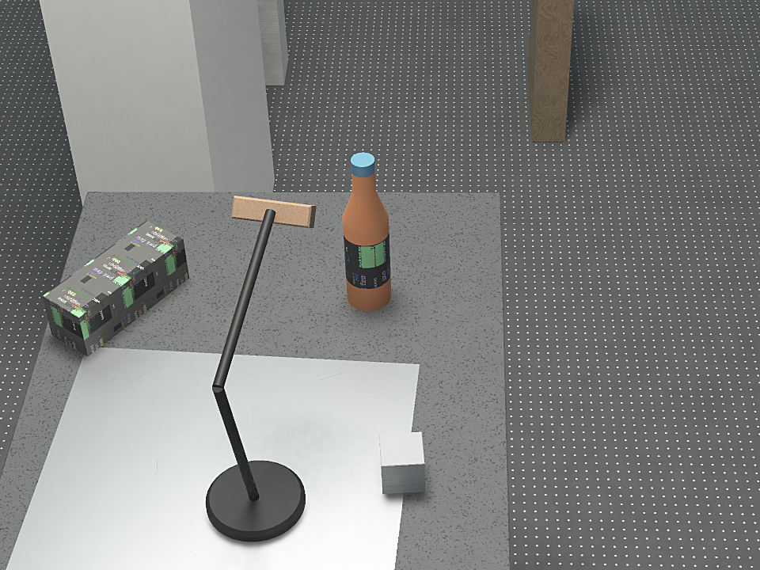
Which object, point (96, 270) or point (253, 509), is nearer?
point (253, 509)

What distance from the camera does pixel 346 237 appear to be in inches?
75.81

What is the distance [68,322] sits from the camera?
192.3 cm

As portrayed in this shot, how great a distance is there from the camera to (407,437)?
175.2cm

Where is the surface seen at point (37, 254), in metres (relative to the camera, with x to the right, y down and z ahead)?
(-0.800, -0.071, 3.474)

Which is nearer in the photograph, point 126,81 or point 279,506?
point 279,506

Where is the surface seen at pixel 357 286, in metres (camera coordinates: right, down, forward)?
(-0.030, 0.002, 1.968)

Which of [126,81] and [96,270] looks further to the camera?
[126,81]

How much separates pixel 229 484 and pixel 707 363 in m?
1.639

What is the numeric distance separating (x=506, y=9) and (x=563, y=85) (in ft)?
2.196

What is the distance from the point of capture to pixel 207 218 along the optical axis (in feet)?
7.063

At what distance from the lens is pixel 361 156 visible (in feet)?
6.127

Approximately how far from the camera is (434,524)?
1720 millimetres

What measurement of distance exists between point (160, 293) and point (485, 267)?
447 mm

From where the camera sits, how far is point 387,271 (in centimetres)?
196.7

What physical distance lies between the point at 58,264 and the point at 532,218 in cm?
111.4

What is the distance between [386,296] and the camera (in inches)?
78.43

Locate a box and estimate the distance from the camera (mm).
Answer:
[116, 287], 1935 mm
